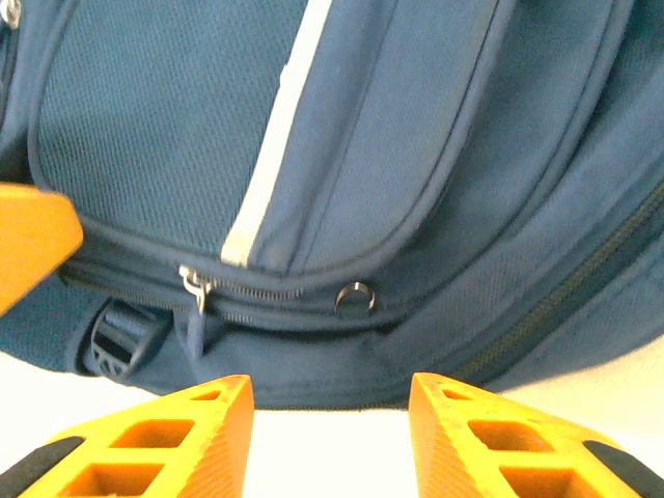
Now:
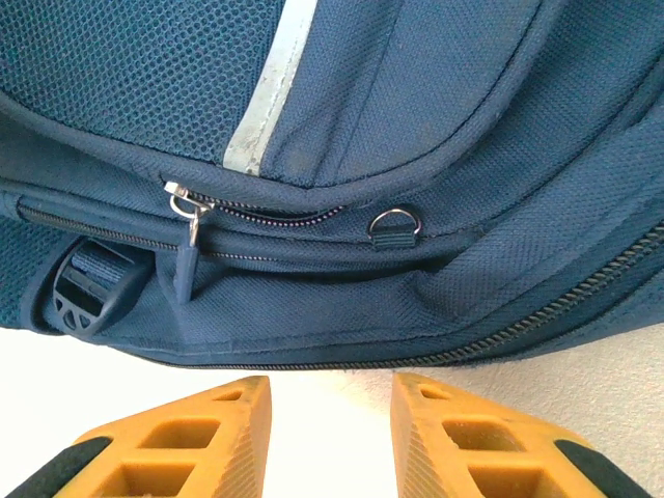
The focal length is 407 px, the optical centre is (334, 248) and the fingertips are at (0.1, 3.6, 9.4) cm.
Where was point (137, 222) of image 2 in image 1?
[157, 288]
